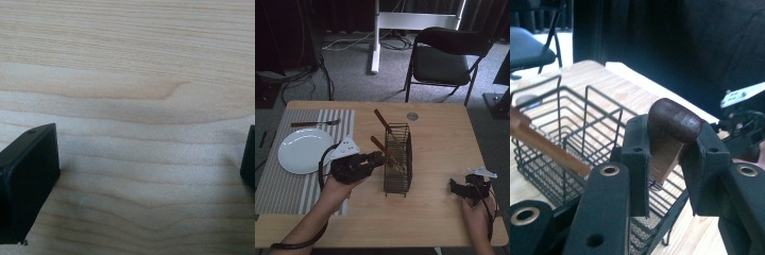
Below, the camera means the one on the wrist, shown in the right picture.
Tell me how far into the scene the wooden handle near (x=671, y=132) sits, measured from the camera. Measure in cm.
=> around 8.4 centimeters
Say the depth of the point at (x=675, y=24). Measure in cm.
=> around 131.8 centimeters
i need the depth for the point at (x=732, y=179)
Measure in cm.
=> around 6.8 centimeters
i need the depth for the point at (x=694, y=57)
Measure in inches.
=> around 52.0 inches
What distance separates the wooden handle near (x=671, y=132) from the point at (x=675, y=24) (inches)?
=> around 54.6 inches
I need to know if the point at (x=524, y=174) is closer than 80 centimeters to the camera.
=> yes
